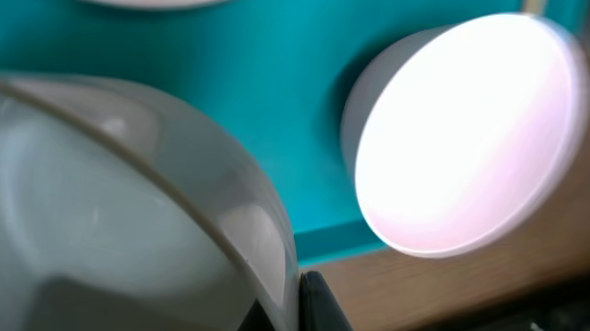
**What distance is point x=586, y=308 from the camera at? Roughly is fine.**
31 centimetres.

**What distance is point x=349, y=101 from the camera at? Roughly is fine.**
18 centimetres.

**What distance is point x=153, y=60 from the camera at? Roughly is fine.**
16 centimetres.

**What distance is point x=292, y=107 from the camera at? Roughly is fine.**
18 centimetres.

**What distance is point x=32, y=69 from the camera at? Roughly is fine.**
15 centimetres.

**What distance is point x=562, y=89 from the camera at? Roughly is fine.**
17 centimetres.

